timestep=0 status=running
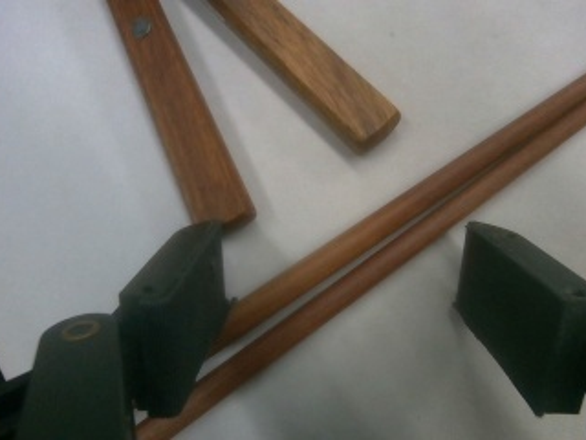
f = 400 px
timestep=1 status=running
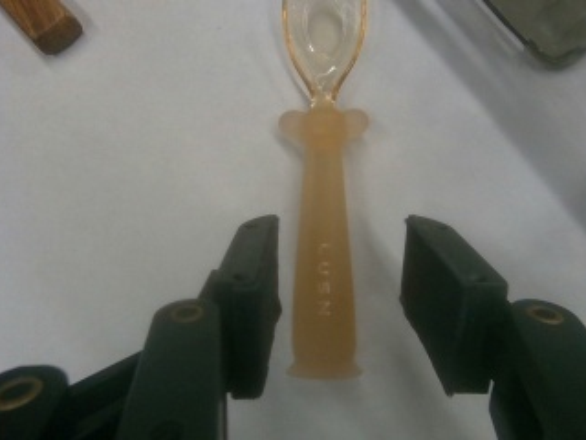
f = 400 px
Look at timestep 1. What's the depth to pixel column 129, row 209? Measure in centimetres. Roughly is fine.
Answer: 13
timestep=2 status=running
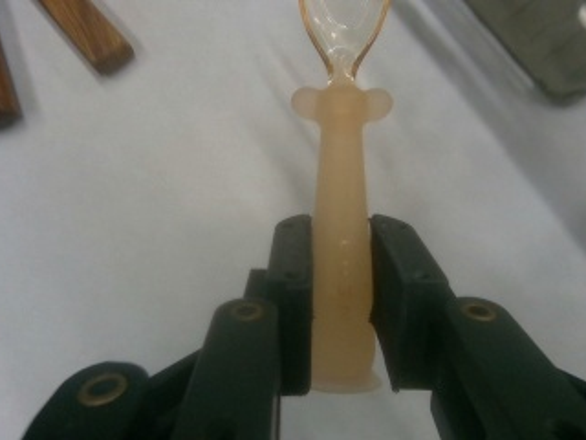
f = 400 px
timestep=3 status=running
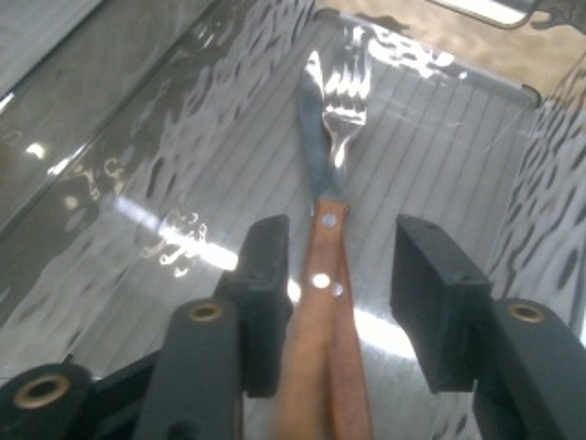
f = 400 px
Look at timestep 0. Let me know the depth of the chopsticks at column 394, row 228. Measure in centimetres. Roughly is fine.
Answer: 11
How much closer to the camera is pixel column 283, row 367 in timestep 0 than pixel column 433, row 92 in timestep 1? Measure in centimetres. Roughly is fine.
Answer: 3
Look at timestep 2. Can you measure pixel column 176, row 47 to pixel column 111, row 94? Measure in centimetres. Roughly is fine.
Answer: 3
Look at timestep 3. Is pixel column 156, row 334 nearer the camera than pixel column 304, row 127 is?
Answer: Yes.
